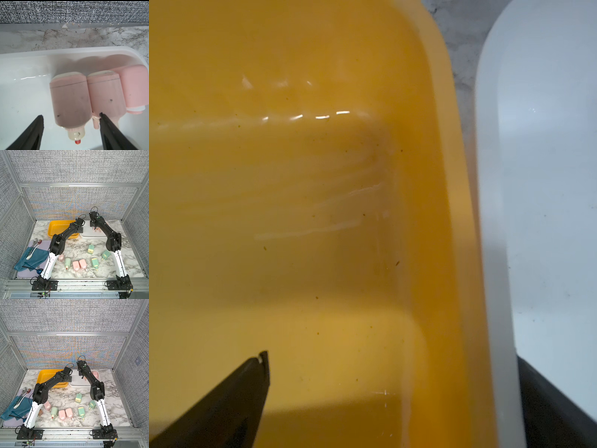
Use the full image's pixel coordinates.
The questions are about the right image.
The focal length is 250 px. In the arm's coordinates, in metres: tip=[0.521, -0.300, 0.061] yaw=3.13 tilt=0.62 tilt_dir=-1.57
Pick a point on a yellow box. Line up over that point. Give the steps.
Yellow box: at (440, 115)
Where the gripper would land: (380, 337)
Gap right in the image ≈ 0.021 m
Gap up in the image ≈ 0.083 m
Image right, in the arm's axes = (cos(yaw), sin(yaw)) = (cos(3.13), sin(3.13)) = (-1.000, 0.012)
Image up, in the arm's axes = (-sin(yaw), cos(yaw)) = (-0.012, -1.000)
Move = gap right · image right + gap up · image up = 0.021 · (-1.000, 0.012) + 0.083 · (-0.012, -1.000) = (-0.022, -0.083) m
New position = tip + move = (0.521, -0.300) + (-0.022, -0.083) = (0.499, -0.383) m
Distance to move = √((-0.022)² + (-0.083)²) = 0.086 m
Already lined up (within 0.02 m)? 0.086 ≥ 0.02, so no
